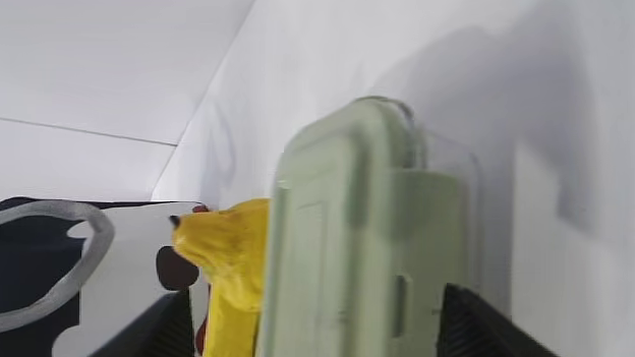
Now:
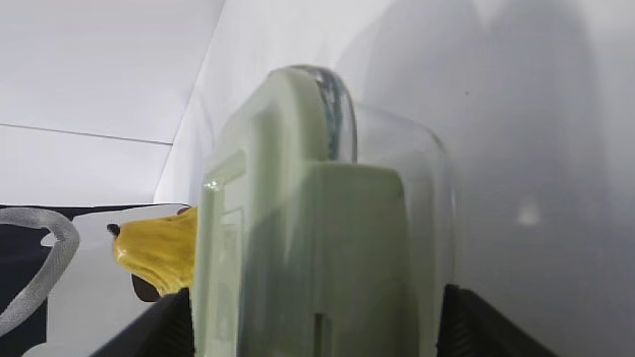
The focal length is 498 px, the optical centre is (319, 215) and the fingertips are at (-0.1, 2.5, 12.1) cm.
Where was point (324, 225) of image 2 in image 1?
[405, 214]
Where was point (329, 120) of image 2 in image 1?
[407, 139]
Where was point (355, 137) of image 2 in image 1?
[426, 152]
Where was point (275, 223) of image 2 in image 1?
[360, 213]
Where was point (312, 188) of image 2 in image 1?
[398, 188]
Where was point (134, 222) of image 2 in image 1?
[191, 214]
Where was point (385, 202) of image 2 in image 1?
[449, 200]
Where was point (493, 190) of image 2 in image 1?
[516, 195]
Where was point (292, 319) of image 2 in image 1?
[380, 279]
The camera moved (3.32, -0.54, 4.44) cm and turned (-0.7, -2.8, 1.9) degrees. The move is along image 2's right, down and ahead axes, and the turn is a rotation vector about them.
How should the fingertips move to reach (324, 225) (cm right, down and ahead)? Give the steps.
Match in image 1: (405, 214)
Lens distortion: small
With the camera's turn undone = (405, 214) rotated by (0.7, 2.8, -1.9) degrees = (430, 205)
Parallax in x = 430 − 324 = 106 px
Pixels from centre = 430 − 319 = 111 px
Depth = (focal length × move right − pixels from centre × move ahead) / parallax = (498 × 3.32 − 111 × 4.44) / 106 = (1653.36 − 492.84) / 106 = 1160.52 / 106 = 10.9 cm
Right of the camera = (x − centre x) × depth / focal length = (324 − 319) × 10.9 / 498 = 0.1 cm
Down from the camera = (y − centre y) × depth / focal length = (225 − 215) × 10.9 / 498 = 0.2 cm
From the fingertips = (right, down, depth) − fingertips = (0.1, 0.2, 10.9) − (-0.1, 2.5, 12.1) = (0.2, -2.3, -1.2) cm
Between the fingers? no
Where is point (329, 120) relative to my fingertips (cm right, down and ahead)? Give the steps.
Match in image 1: (407, 139)
Lens distortion: small
With the camera's turn undone = (407, 139) rotated by (0.7, 2.8, -1.9) degrees = (430, 129)
Parallax in x = 430 − 329 = 101 px
Pixels from centre = 430 − 319 = 111 px
Depth = (focal length × move right − pixels from centre × move ahead) / parallax = (498 × 3.32 − 111 × 4.44) / 101 = (1653.36 − 492.84) / 101 = 1160.52 / 101 = 11.5 cm
Right of the camera = (x − centre x) × depth / focal length = (329 − 319) × 11.5 / 498 = 0.2 cm
Down from the camera = (y − centre y) × depth / focal length = (120 − 215) × 11.5 / 498 = -2.2 cm
From the fingertips = (right, down, depth) − fingertips = (0.2, -2.2, 11.5) − (-0.1, 2.5, 12.1) = (0.3, -4.7, -0.6) cm
Between the fingers? no
